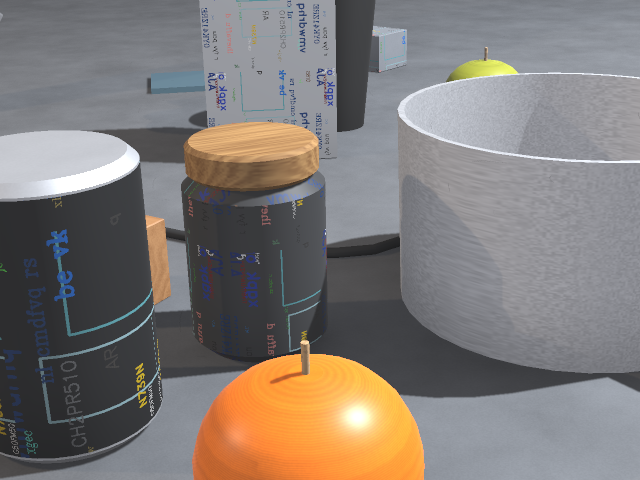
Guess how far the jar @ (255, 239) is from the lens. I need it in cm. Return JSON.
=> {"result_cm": 38.5}
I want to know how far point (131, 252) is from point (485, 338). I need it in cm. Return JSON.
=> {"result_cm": 16.5}
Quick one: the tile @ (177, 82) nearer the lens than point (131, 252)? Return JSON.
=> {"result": false}
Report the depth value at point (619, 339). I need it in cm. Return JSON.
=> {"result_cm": 39.2}
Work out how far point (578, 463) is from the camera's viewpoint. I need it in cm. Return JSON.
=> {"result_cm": 33.9}
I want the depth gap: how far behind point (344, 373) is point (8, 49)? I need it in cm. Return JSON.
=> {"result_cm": 88.6}
